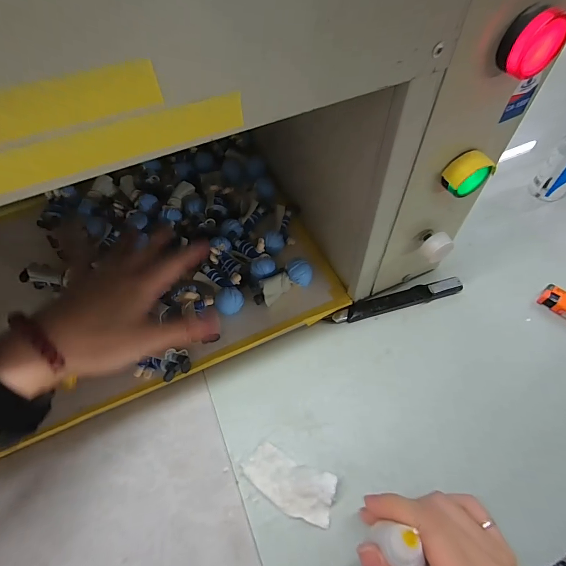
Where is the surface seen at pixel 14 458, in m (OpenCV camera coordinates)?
(-0.224, 0.147, 0.279)

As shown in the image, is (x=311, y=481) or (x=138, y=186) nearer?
(x=311, y=481)

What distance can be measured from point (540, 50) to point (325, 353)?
0.25 meters

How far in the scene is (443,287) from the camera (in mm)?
336

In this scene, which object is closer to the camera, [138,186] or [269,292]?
[269,292]

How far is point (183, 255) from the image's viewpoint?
11.80 inches

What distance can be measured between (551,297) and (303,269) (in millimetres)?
243

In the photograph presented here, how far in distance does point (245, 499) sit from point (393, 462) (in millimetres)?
120

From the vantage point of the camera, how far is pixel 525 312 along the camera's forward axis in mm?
330

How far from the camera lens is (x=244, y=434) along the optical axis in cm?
28.1

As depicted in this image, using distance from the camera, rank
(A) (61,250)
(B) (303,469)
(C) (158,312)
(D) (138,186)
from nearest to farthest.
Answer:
(B) (303,469), (C) (158,312), (A) (61,250), (D) (138,186)

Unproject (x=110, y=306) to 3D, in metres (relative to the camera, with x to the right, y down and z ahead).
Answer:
(-0.123, 0.017, 0.238)

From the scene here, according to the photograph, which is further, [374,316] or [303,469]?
[374,316]

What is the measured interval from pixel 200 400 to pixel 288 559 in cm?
13.3

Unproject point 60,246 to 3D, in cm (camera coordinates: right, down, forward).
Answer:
(-24.5, -4.0, 36.7)

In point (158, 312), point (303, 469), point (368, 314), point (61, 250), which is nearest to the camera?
point (303, 469)

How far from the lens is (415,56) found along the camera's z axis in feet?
0.49

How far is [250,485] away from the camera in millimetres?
261

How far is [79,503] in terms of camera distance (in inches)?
10.21

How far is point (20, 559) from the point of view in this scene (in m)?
0.24

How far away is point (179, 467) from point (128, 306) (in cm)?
13.7

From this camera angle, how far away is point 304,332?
32.5 centimetres

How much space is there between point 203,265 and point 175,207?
3.89 inches
